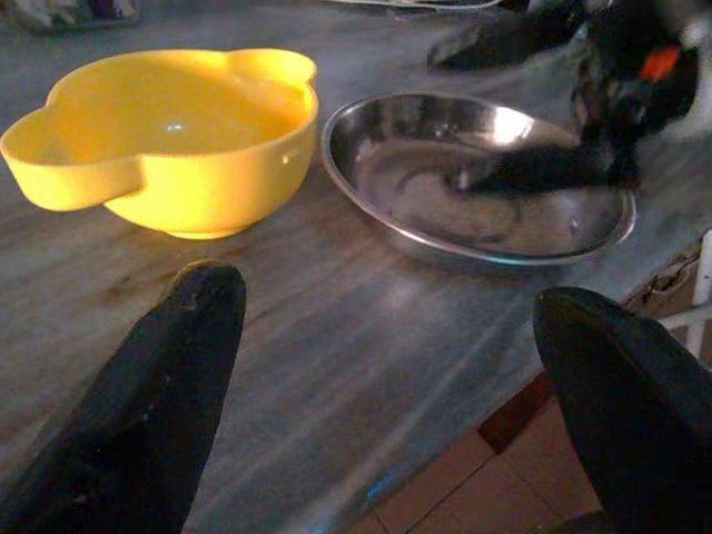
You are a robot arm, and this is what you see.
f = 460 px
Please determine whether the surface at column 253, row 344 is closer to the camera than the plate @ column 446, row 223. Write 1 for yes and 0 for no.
1
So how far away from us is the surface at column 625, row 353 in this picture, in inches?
2.8 inches
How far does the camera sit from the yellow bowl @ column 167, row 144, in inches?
9.4 inches
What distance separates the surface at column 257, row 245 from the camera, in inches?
8.1 inches
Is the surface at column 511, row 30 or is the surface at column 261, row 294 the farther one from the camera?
the surface at column 511, row 30
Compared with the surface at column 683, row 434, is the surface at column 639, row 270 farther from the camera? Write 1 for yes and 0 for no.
1
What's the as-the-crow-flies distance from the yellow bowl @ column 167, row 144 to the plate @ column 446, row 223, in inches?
6.0 inches
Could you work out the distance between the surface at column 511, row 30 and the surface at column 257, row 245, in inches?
7.4 inches
